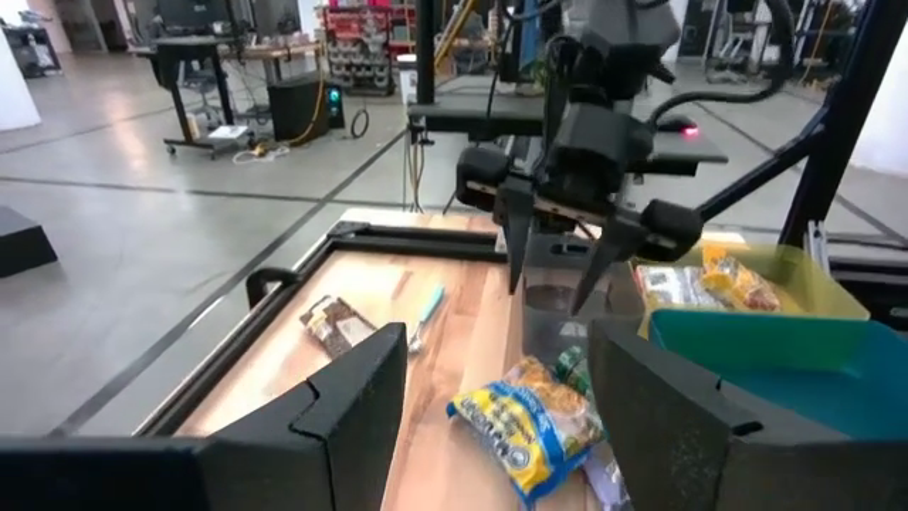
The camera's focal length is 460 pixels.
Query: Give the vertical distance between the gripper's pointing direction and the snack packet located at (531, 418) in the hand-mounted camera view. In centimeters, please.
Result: 22.5 cm down
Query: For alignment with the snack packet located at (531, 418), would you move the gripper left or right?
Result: Right
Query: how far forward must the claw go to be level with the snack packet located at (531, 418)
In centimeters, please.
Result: About 25.1 cm
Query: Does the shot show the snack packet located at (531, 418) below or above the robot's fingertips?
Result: Below
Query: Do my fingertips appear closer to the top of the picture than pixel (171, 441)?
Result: Yes
